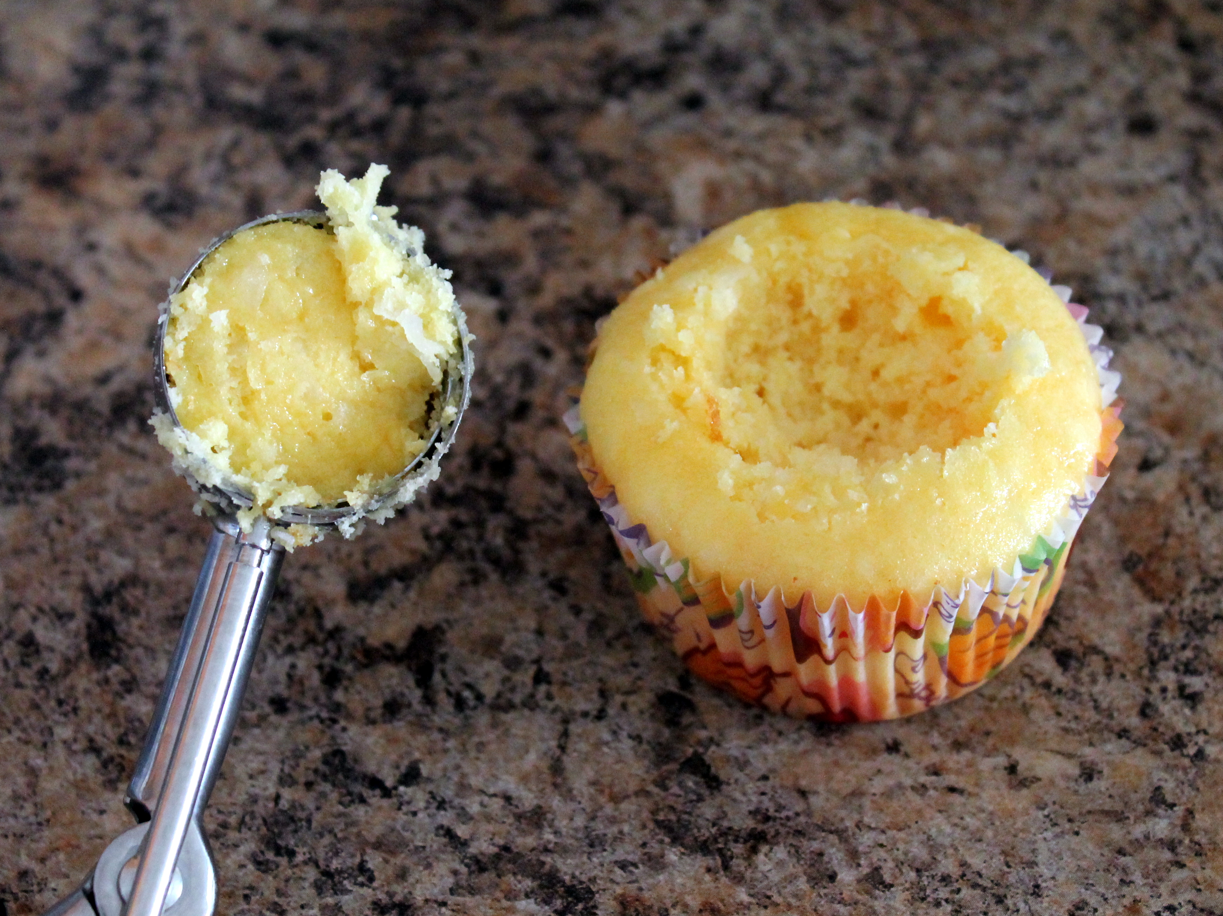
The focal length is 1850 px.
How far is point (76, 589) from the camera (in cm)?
27.3
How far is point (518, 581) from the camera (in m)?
0.274
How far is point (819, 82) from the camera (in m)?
0.328
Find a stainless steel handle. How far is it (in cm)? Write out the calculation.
Pixel: (190, 665)
Edge pixels: (141, 822), (253, 531)
Span in pixels = √((253 − 141)² + (822 − 531)²) = 312 px
Physical span ≈ 3.8 cm
Depth = focal length × physical span / span in pixels = 1850 × 3.8 / 312 = 22.5 cm
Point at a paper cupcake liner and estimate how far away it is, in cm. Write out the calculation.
Pixel: (844, 633)
Edge pixels: (663, 633), (1064, 570)
Span in pixels = √((1064 − 663)² + (633 − 570)²) = 406 px
Physical span ≈ 5.4 cm
Depth = focal length × physical span / span in pixels = 1850 × 5.4 / 406 = 24.6 cm
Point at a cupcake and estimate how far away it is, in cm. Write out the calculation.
Pixel: (845, 453)
Edge pixels: (581, 462), (1114, 448)
Span in pixels = √((1114 − 581)² + (462 − 448)²) = 533 px
Physical span ≈ 7.0 cm
Depth = focal length × physical span / span in pixels = 1850 × 7.0 / 533 = 24.3 cm
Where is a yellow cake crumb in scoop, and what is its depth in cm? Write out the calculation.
Pixel: (311, 360)
Edge pixels: (237, 514), (384, 169)
Span in pixels = √((384 − 237)² + (514 − 169)²) = 375 px
Physical span ≈ 4.7 cm
Depth = focal length × physical span / span in pixels = 1850 × 4.7 / 375 = 23.2 cm
